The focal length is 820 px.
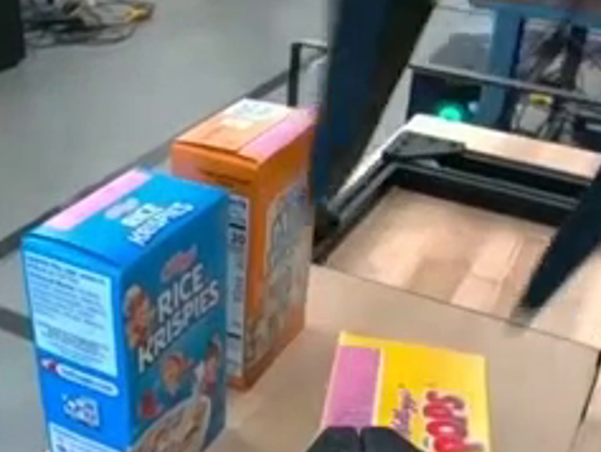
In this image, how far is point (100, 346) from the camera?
280 mm

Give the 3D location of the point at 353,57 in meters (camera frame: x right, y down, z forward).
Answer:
(0.012, -0.038, 0.193)

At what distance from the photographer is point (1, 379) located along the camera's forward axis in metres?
1.791

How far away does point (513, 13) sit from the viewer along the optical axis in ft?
5.620

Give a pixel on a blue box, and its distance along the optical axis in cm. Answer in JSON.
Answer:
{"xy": [133, 339], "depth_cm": 28.0}

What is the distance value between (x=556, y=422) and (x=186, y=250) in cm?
21.2

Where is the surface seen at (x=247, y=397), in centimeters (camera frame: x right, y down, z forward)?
(-2.6, 8.4, 39.6)

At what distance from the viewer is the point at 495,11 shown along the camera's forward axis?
5.645ft

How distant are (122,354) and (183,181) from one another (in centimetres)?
7.7

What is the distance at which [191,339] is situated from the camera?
319mm

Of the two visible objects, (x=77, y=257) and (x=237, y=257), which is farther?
(x=237, y=257)

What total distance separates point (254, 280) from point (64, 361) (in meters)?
0.104

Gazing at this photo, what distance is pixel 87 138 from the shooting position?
10.013 feet

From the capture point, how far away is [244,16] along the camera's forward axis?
4.613m

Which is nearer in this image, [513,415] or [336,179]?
[336,179]

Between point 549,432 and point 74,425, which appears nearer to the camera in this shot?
point 74,425

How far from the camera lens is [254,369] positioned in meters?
0.402
